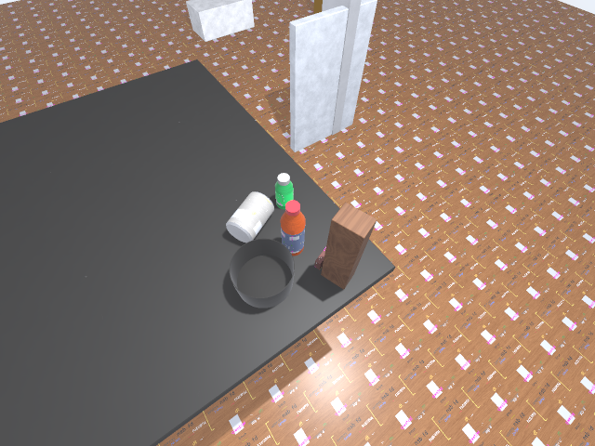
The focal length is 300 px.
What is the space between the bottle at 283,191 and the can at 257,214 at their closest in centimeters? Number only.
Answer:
2.4
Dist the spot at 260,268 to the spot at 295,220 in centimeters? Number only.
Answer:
16.4
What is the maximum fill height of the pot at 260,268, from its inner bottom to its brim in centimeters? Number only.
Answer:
7.1
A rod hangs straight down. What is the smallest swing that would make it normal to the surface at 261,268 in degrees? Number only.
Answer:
0
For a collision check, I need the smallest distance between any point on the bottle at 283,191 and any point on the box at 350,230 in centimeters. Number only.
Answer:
18.3
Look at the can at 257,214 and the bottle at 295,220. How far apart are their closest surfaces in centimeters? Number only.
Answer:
5.7
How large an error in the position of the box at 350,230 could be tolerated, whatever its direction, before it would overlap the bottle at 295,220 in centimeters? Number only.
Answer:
7.0
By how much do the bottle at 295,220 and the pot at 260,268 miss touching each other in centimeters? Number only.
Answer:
1.5
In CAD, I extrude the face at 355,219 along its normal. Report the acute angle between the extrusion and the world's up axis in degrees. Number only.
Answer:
0
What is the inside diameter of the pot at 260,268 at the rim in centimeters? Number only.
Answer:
13.3
